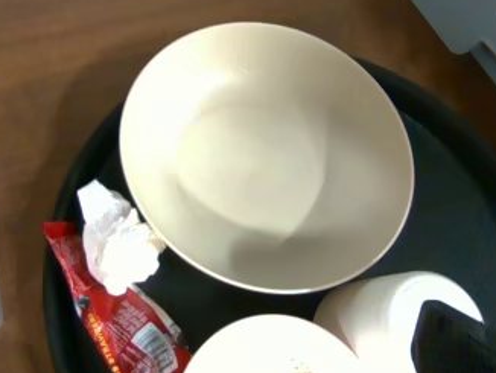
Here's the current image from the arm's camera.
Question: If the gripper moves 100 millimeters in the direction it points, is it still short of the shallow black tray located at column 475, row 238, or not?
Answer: Yes

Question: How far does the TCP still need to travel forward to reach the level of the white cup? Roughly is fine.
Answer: ~140 millimeters

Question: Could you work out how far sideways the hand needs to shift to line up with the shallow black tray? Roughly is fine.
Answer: Right: 228 millimeters

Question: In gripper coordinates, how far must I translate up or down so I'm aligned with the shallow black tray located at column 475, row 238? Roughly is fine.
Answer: Down: 150 millimeters

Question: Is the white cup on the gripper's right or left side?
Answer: Right

